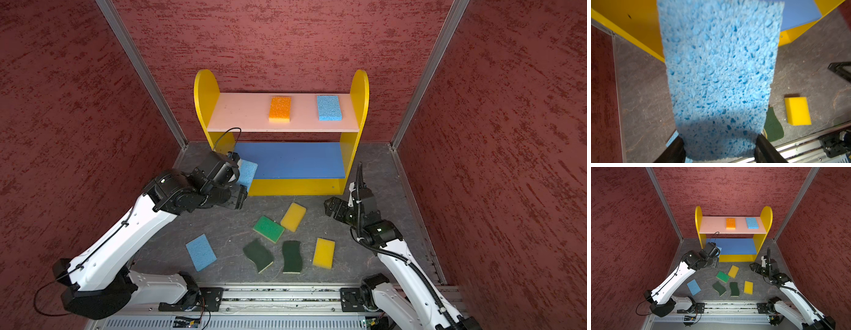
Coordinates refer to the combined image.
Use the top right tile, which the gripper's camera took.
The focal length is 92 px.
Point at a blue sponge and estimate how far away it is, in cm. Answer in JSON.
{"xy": [720, 71], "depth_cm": 6.0}
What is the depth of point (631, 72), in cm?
42.1
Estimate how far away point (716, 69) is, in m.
0.060
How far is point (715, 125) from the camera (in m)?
0.073
